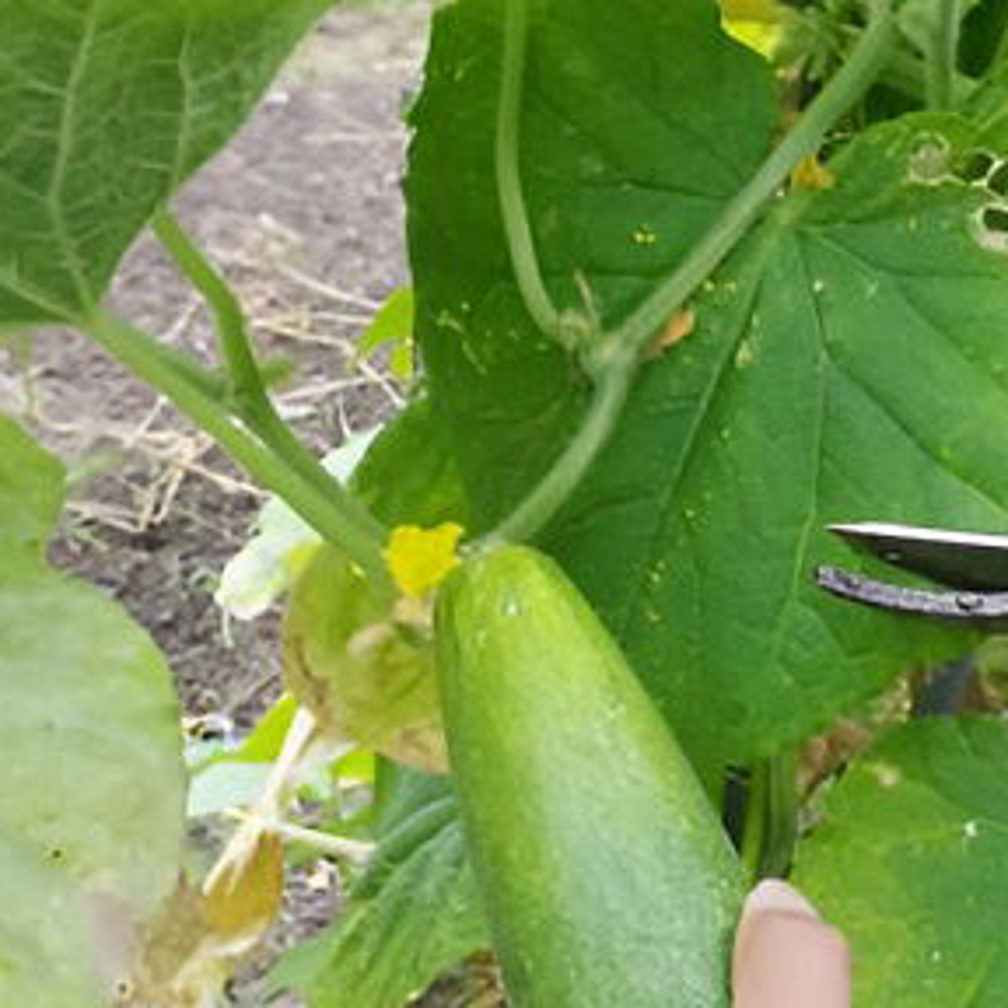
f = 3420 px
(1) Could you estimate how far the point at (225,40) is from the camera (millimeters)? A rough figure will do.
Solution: 679mm.
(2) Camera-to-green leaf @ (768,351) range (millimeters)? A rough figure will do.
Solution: 794mm.
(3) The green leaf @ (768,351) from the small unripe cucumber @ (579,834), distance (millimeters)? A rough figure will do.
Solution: 142mm.
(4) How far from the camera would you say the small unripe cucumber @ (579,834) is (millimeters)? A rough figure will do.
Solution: 711mm.
